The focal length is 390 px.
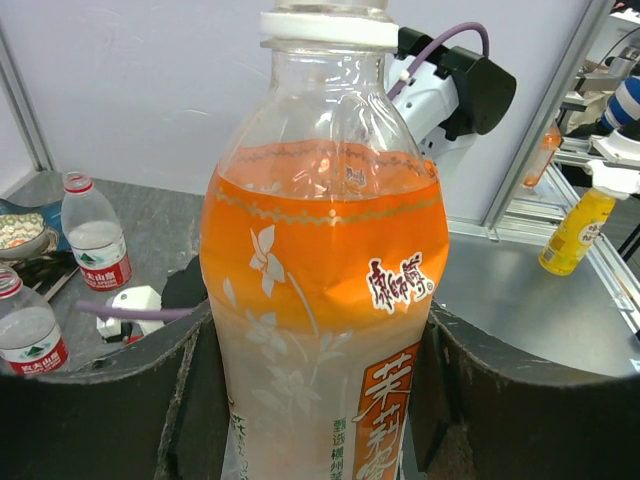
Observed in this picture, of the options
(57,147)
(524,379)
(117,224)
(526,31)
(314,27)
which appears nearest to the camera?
(524,379)

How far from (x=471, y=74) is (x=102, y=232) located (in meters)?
0.482

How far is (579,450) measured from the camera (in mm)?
45

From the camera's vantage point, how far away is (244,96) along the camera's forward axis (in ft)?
2.490

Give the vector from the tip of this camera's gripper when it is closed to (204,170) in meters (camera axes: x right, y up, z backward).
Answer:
(-0.268, 0.176, -0.717)

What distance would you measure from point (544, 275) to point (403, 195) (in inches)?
32.40

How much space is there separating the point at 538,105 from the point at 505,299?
36.4 cm

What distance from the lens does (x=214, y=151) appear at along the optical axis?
837 mm

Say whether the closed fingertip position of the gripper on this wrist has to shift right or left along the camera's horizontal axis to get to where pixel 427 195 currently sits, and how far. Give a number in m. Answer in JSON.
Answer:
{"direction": "right", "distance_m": 0.026}

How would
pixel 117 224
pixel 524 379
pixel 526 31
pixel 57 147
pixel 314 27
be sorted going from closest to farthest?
pixel 524 379 → pixel 314 27 → pixel 117 224 → pixel 526 31 → pixel 57 147

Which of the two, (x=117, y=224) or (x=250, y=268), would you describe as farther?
(x=117, y=224)

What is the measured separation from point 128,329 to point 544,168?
1.009 m

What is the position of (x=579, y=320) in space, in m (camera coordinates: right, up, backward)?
(0.460, -0.144, -0.704)

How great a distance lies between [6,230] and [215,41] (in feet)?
1.571

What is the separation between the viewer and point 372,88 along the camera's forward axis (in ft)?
0.298

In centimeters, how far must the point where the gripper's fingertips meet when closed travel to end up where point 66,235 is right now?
49.4

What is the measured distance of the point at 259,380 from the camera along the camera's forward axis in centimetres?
9.7

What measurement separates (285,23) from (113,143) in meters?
0.900

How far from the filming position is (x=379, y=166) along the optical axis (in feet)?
0.281

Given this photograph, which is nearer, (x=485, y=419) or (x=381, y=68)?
(x=485, y=419)

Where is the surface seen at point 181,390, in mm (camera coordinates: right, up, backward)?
(-29, -30, -78)

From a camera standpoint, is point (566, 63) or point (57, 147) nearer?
point (566, 63)

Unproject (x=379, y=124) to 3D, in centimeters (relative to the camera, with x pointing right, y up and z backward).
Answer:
(1.2, 2.7, -8.9)

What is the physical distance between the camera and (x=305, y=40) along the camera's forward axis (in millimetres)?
83

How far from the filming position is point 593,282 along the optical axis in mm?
790

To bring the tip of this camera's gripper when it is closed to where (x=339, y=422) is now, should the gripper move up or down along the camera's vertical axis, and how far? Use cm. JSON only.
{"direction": "down", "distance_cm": 2.7}

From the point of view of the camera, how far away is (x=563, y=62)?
65.4 cm
